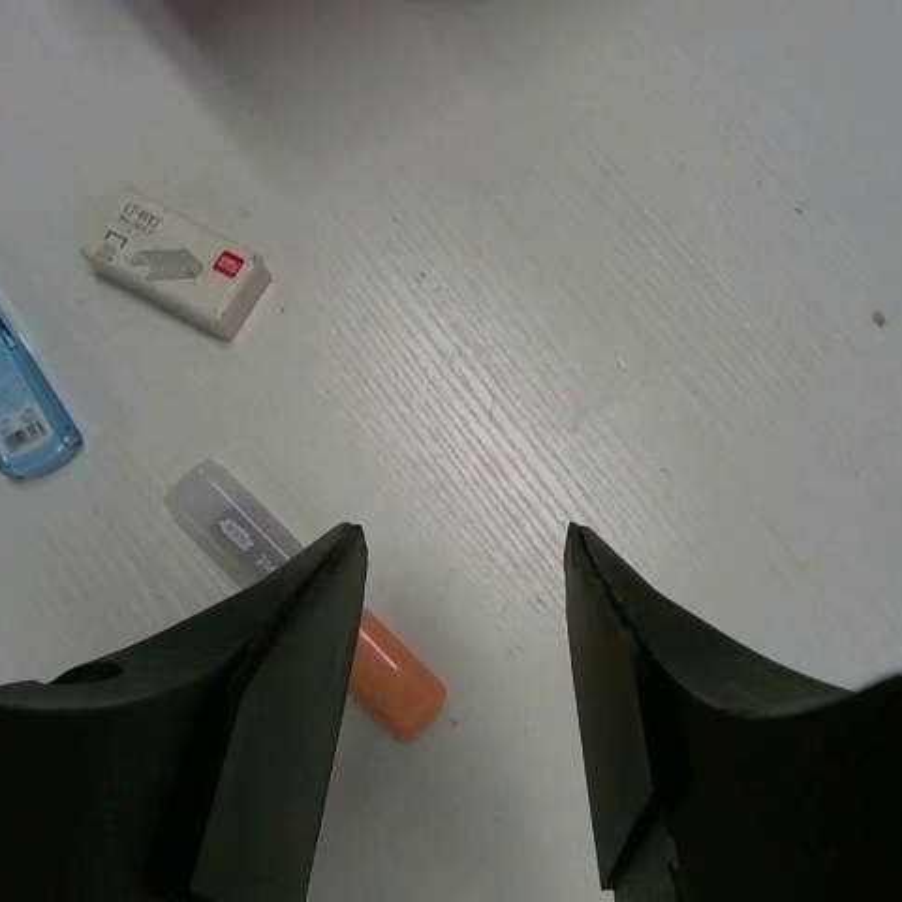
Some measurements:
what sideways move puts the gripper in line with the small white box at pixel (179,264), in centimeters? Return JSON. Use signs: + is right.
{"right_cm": -10.4}

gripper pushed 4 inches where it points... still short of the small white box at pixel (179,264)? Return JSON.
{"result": true}

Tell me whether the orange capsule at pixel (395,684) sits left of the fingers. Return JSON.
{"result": true}

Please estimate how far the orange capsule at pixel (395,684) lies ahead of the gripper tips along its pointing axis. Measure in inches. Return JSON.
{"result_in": 0.6}

